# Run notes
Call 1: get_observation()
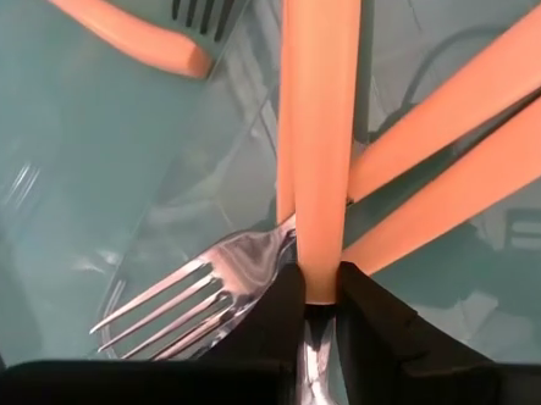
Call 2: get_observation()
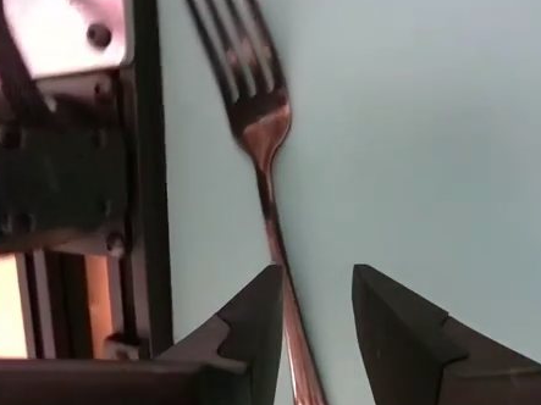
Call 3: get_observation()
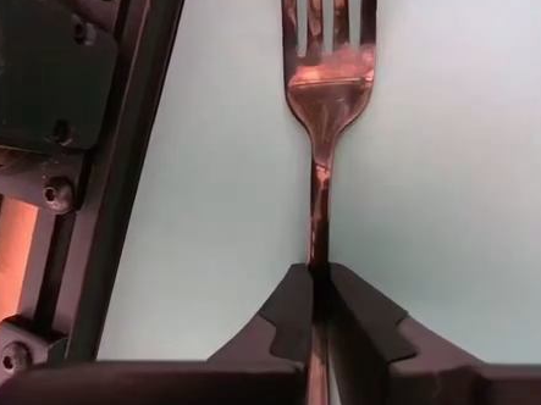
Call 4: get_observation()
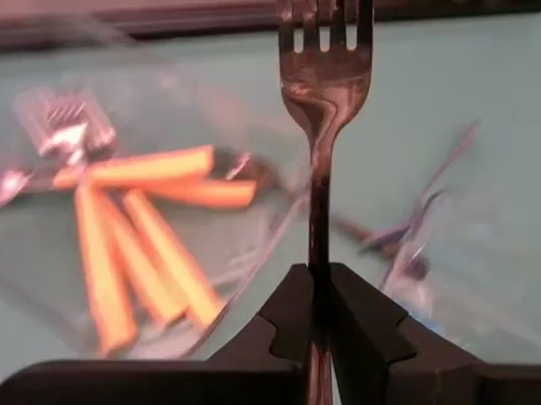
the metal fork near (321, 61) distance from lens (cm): 10.0
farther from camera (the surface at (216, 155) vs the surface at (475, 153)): surface at (475, 153)
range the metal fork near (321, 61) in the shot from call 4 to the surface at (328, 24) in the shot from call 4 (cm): 0.9
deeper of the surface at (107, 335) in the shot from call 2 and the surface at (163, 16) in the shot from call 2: surface at (107, 335) in the shot from call 2
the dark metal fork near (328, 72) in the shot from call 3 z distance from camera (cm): 10.1
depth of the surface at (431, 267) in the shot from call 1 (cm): 12.9
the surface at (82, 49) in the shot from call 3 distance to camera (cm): 9.0
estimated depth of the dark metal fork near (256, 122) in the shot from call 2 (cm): 14.5
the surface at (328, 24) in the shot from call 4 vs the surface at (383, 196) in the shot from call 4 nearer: surface at (328, 24) in the shot from call 4
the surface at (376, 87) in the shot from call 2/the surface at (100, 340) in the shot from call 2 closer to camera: surface at (376, 87) in the shot from call 2
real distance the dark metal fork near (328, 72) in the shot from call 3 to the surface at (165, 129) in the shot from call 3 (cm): 5.1
